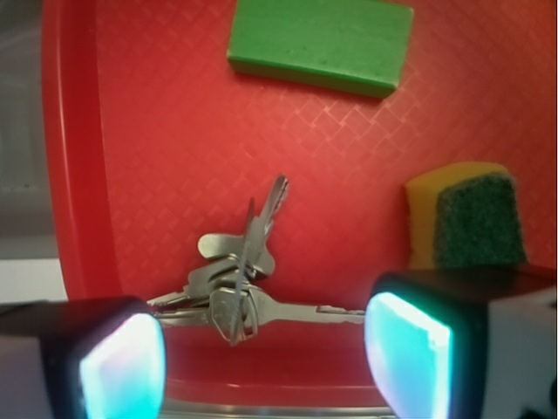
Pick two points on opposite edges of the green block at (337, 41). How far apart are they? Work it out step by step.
True span ≈ 6.6 cm
Opposite edges: (234, 22), (404, 54)
Span in pixels = √((404 - 234)² + (54 - 22)²) = 173 px
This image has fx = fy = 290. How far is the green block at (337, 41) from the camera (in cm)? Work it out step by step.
Distance = focal length × true span / span in pixels = 290 × 6.6 / 173 = 11.1 cm
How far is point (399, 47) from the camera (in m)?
0.102
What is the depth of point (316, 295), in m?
0.130
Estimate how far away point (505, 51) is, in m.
0.111
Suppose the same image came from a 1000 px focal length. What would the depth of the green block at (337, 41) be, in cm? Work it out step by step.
Distance = focal length × true span / span in pixels = 1000 × 6.6 / 173 = 38.2 cm
